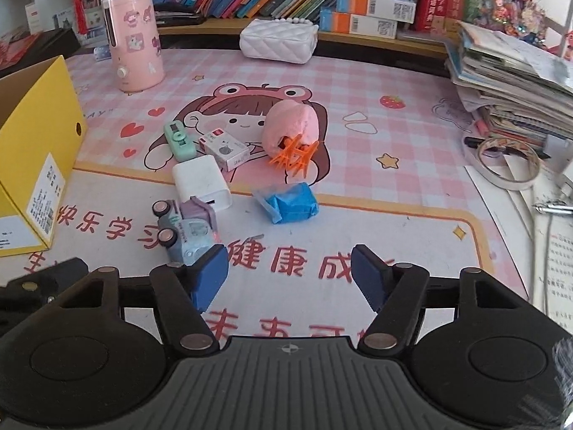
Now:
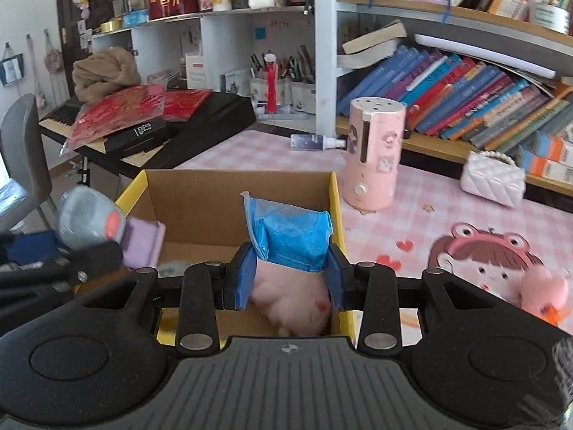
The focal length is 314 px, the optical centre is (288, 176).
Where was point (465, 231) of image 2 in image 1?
[231, 90]
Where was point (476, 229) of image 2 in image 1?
[245, 87]
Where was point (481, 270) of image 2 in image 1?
[233, 120]
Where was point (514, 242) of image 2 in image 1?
[291, 92]
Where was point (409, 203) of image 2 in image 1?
[181, 78]
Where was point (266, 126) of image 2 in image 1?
[86, 50]
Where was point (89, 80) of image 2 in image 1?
out of view
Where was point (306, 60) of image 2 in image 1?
out of view
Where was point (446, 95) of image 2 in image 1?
out of view
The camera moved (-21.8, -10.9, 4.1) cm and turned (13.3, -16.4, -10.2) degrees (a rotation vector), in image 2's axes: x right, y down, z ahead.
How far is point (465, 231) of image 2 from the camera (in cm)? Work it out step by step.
Same point in image 1: (231, 90)
Lens distortion: too large to triangulate
Depth by eye ≈ 43.0 cm
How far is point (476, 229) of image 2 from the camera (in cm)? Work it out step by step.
Same point in image 1: (245, 87)
Lens distortion: too large to triangulate
Depth by eye ≈ 43.2 cm
